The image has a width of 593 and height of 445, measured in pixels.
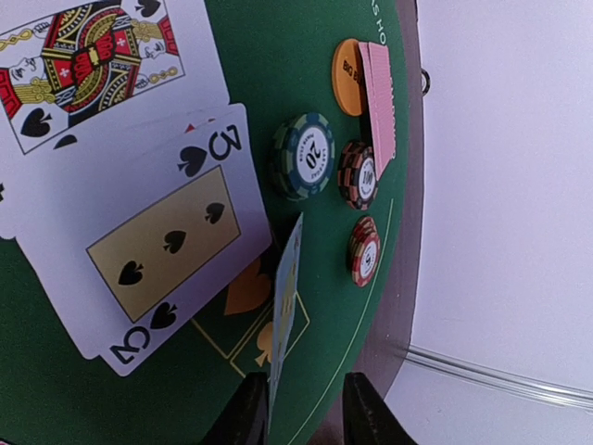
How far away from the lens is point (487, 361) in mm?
529

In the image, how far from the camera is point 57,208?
0.216 feet

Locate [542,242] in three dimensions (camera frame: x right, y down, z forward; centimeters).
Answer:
(34.6, 3.2, 35.8)

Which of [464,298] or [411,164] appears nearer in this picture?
[411,164]

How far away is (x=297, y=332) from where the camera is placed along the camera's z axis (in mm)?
183

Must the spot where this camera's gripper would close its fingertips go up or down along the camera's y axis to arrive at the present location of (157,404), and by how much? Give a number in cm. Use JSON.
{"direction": "down", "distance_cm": 1.9}

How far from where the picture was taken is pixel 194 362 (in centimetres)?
11.6

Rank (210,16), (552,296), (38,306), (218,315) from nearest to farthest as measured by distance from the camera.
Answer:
1. (38,306)
2. (210,16)
3. (218,315)
4. (552,296)

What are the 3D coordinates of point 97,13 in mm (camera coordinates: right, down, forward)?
(-56, -57, 60)

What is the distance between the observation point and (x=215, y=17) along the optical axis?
9.3 cm

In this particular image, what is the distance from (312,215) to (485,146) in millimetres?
307

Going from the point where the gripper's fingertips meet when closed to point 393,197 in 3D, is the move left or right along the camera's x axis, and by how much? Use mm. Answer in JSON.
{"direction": "right", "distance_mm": 84}

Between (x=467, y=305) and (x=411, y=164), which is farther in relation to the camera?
(x=467, y=305)

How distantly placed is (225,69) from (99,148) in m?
0.054

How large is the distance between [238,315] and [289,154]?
7.4cm

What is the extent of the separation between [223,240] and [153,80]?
0.065m

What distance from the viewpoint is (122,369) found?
8.8 centimetres

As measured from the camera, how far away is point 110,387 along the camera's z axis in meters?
0.084

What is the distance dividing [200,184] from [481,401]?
692 millimetres

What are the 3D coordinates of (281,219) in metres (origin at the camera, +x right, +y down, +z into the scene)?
(-0.009, 0.000, 0.148)

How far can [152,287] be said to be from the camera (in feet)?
0.313

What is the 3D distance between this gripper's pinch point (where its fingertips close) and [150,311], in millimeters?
58

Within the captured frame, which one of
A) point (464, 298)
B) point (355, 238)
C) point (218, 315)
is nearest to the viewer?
point (218, 315)

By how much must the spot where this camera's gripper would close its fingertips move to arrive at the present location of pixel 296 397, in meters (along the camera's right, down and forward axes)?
(-0.005, 0.072, 0.108)

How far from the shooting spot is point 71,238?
0.231 ft

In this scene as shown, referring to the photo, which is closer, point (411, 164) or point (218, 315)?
point (218, 315)

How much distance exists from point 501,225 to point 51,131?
1.578ft
